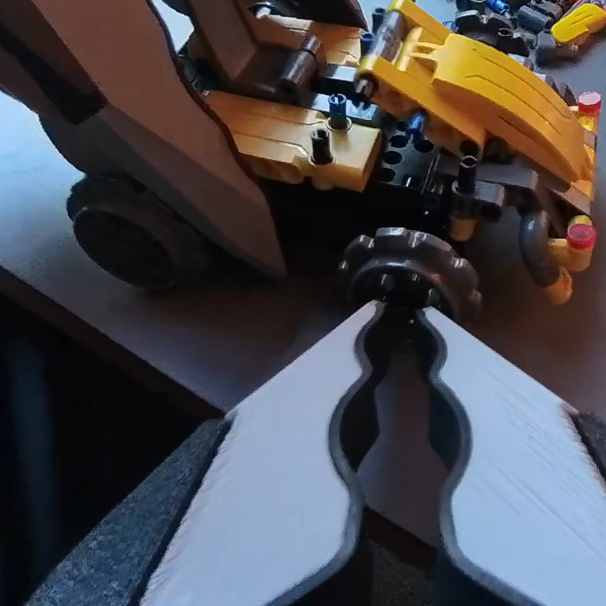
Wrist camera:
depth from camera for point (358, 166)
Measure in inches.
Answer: 6.2 inches
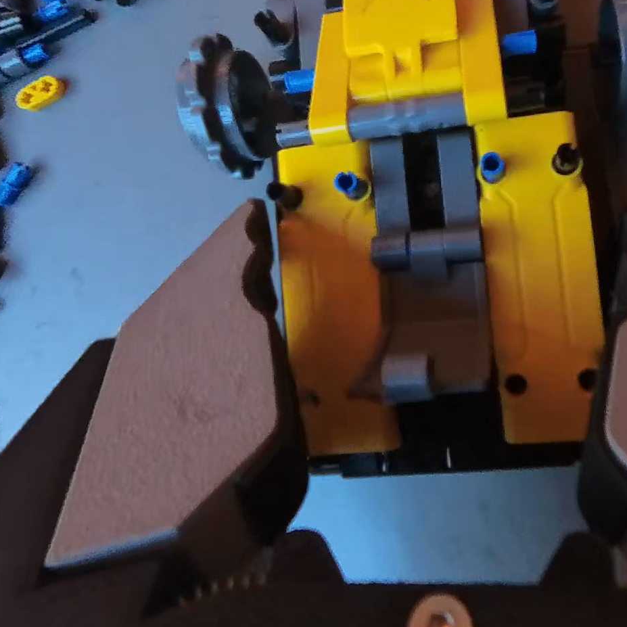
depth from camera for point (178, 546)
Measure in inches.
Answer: 2.7 inches
